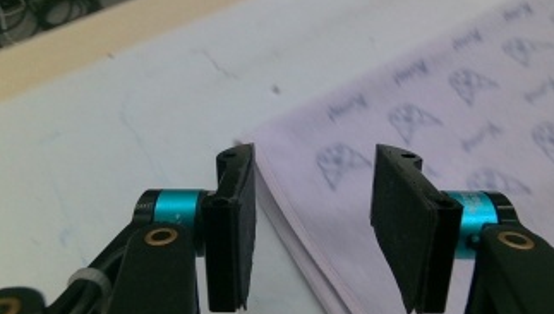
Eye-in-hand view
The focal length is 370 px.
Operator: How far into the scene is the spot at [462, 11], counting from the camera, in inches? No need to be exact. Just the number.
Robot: 11
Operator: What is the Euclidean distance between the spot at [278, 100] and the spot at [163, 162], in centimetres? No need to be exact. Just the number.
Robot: 8
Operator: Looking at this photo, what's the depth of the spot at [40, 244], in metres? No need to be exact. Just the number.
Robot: 0.19
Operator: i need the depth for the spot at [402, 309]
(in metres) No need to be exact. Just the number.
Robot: 0.18
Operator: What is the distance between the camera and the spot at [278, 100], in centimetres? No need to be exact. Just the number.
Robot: 24
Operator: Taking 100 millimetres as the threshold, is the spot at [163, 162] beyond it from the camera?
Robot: Yes.
